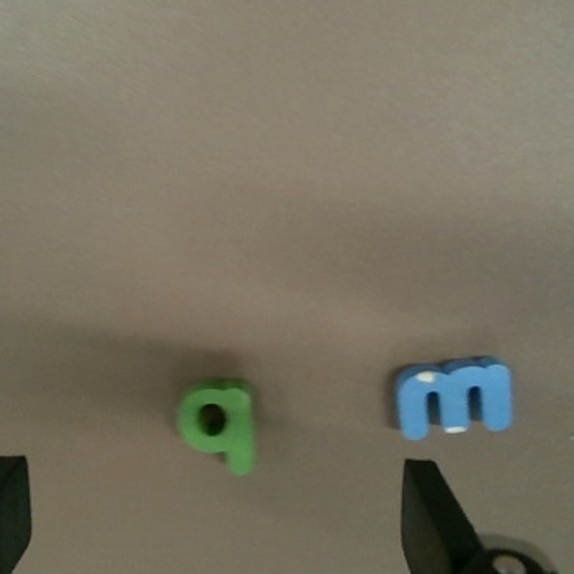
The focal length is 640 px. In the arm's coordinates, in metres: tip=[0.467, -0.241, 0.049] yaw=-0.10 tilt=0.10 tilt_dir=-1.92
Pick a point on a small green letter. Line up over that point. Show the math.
Small green letter: at (221, 421)
Spot straight below the gripper: (228, 415)
Gap right in the image ≈ -0.003 m
Gap up in the image ≈ -0.004 m
Image right, in the arm's axes = (cos(yaw), sin(yaw)) = (cos(-0.10), sin(-0.10)) = (0.995, -0.100)
Image up, in the arm's axes = (-sin(yaw), cos(yaw)) = (0.100, 0.995)
Move = gap right × image right + gap up × image up = -0.003 × (0.995, -0.100) + (-0.004) × (0.100, 0.995) = (-0.003, -0.004) m
New position = tip + move = (0.467, -0.241) + (-0.003, -0.004) = (0.464, -0.245) m
Length of the move = √((-0.003)² + (-0.004)²) = 0.005 m
Lined up before moving (within 0.02 m)? 0.005 < 0.02, so yes
